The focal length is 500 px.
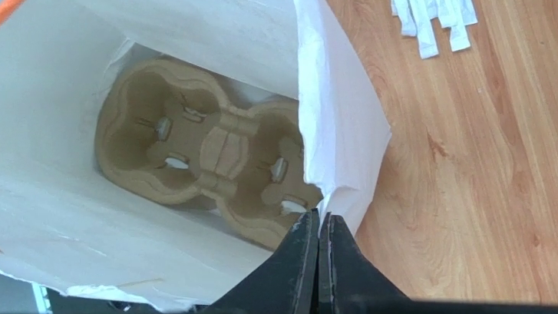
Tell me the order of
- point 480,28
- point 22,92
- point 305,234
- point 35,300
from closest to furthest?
point 305,234 → point 22,92 → point 480,28 → point 35,300

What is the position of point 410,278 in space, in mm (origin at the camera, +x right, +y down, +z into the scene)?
(111, 102, 406)

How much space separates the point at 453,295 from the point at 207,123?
247 millimetres

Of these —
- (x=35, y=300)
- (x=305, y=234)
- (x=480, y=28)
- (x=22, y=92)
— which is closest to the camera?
(x=305, y=234)

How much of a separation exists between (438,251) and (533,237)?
0.079 m

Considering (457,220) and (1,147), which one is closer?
(1,147)

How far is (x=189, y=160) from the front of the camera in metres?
0.405

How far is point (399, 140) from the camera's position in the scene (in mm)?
412

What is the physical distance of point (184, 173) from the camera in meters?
0.404

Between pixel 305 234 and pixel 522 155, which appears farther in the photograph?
pixel 522 155

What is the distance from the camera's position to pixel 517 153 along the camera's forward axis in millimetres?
397

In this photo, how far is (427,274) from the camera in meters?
0.404

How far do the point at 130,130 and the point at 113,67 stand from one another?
1.97 inches

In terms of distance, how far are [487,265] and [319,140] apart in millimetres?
328

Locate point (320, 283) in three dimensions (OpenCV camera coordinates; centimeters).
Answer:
(0.8, 2.4, 9.2)

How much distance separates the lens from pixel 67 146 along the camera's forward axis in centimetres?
39.4

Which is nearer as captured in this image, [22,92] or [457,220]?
[22,92]

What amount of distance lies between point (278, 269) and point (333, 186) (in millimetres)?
39

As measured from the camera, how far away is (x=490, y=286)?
0.396 m

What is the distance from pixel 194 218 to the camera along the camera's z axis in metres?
0.399

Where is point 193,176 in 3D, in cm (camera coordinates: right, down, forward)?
(-6.7, 1.6, 40.1)

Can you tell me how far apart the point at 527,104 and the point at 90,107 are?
35.3cm

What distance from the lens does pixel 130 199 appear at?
0.392 m
